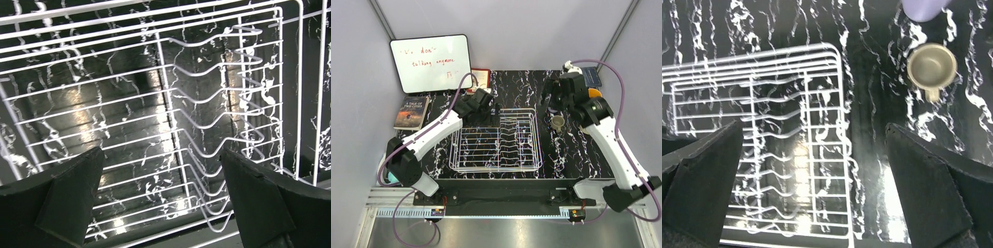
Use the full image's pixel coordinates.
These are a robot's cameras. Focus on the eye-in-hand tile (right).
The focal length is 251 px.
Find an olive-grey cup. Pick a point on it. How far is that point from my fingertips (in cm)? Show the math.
Where the fingertips would meet: at (812, 130), depth ≈ 14.9 cm
Olive-grey cup: at (932, 66), depth ≈ 40.5 cm
Forward = object depth - fingertip depth = 40.5 - 14.9 = 25.6 cm
Right of the fingertips ≈ 19.3 cm
Down from the fingertips ≈ -6.9 cm
Distance = √(forward² + right² + down²) = √(25.6² + 19.3² + (-6.9)²) = 32.8 cm
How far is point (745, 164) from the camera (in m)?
0.501
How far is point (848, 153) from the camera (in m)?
0.446
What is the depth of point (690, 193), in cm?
9.0
